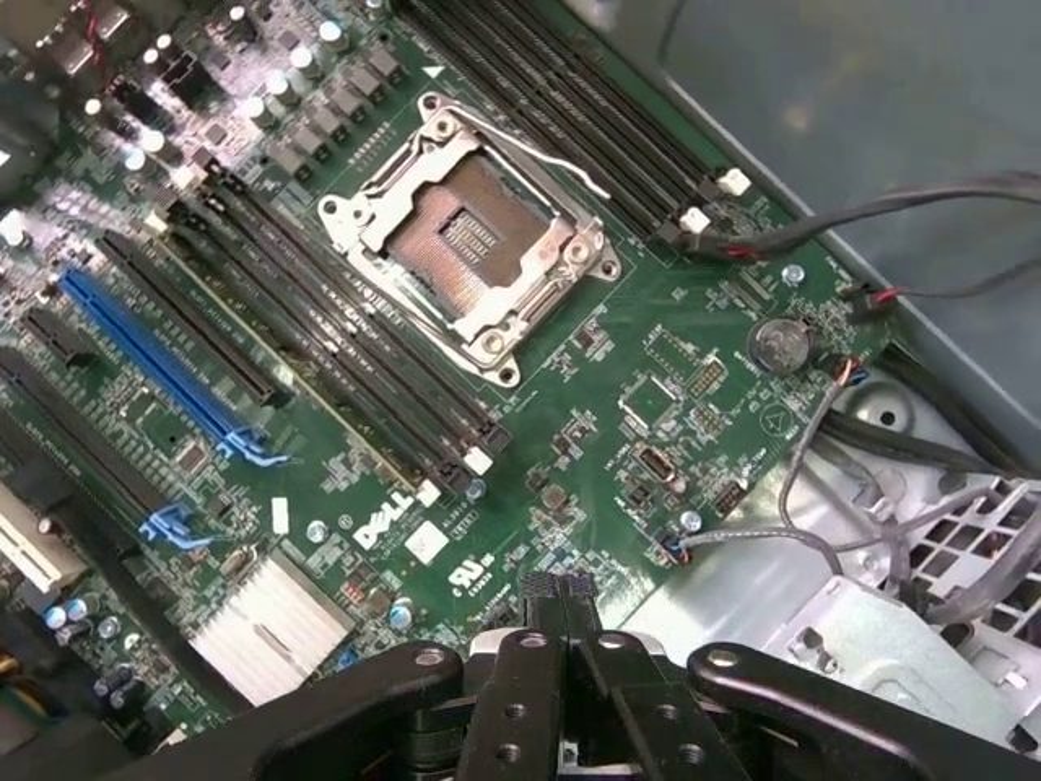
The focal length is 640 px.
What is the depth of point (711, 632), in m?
0.254
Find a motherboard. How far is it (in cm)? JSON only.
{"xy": [366, 349], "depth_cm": 24.1}
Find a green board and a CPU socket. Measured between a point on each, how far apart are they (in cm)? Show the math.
Green board: pixel (638, 365), depth ≈ 24.3 cm
CPU socket: pixel (464, 235), depth ≈ 24.4 cm
Offset in the image plane ≈ 8.3 cm
Depth offset = 24.4 - 24.3 = 0.1 cm
Distance = sqrt(offset in the image plane^2 + depth offset^2) = sqrt(8.3^2 + 0.1^2) = 8.3 cm
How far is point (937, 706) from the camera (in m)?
0.158
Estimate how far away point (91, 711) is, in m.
0.226
